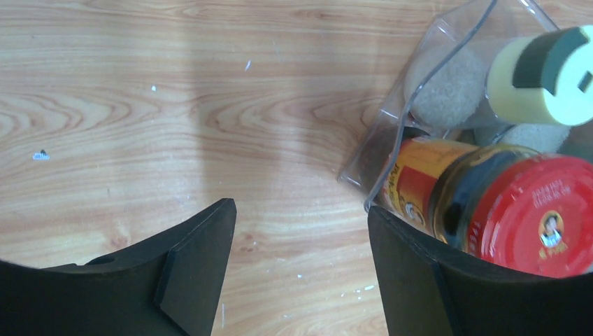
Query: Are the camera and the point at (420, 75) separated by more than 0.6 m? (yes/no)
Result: No.
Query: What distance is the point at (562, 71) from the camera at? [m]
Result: Roughly 0.14 m.
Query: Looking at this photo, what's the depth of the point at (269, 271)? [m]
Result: About 0.25 m from the camera.
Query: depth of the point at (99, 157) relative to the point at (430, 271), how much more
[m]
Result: Approximately 0.13 m.
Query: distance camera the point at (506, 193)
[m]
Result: It's about 0.11 m away.
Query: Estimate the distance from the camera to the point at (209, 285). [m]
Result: Somewhere near 0.11 m.
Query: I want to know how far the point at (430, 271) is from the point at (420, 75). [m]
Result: Somewhere around 0.20 m.
